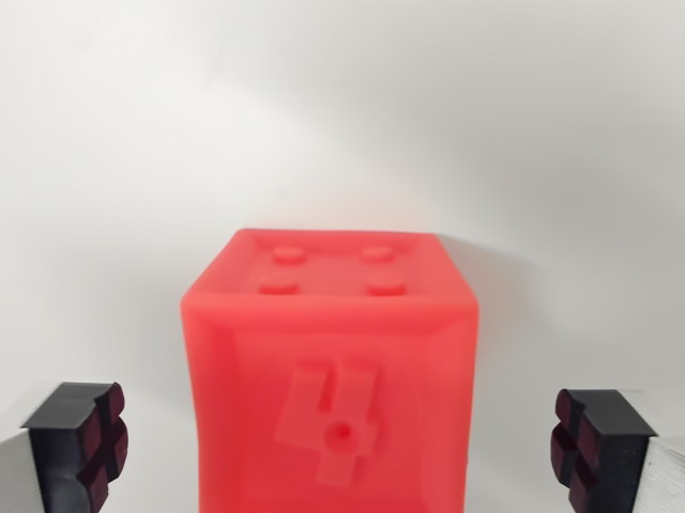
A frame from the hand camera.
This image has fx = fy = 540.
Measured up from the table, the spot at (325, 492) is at 0.05m.
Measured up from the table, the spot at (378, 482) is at 0.05m.
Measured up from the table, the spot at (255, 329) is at 0.05m.
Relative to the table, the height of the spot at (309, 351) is 0.05m.
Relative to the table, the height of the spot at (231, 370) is 0.05m.
